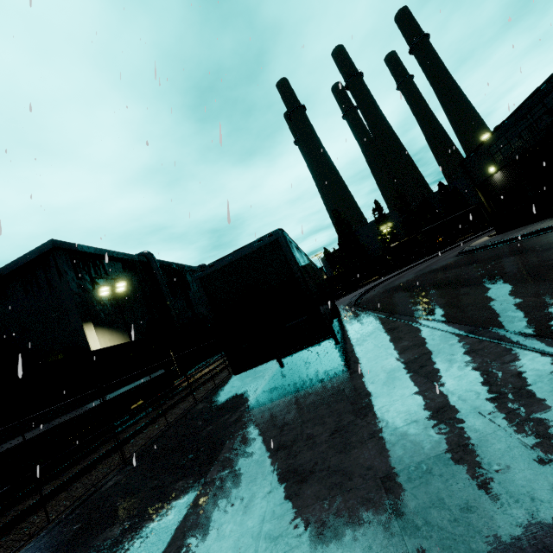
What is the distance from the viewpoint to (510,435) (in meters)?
2.47

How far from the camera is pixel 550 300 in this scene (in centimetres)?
585

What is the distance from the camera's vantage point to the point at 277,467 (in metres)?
3.69

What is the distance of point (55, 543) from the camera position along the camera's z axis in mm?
4773

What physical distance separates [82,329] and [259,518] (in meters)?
26.2

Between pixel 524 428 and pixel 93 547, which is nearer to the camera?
pixel 524 428

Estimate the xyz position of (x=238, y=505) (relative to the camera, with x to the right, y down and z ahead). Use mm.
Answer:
(-442, 2688, 3252)

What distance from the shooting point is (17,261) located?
2416 centimetres

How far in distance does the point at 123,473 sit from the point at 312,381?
5.25 m

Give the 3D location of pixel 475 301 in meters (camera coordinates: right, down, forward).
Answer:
(5.98, 0.77, 8.30)

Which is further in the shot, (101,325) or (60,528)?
(101,325)

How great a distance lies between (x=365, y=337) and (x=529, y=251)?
966cm

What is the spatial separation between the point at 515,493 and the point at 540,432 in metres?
0.73

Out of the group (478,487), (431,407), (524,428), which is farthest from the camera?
(431,407)

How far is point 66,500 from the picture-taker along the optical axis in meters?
6.34

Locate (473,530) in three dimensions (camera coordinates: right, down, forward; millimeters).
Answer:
(1311, 1692, 1845)

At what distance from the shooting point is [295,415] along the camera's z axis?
204 inches

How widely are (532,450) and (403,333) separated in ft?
17.4

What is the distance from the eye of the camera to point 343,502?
8.46 ft

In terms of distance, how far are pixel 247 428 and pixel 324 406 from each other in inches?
69.6

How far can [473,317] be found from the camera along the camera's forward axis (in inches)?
276

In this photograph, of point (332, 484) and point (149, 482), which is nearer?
point (332, 484)

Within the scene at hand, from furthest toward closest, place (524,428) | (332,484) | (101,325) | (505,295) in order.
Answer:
(101,325)
(505,295)
(332,484)
(524,428)
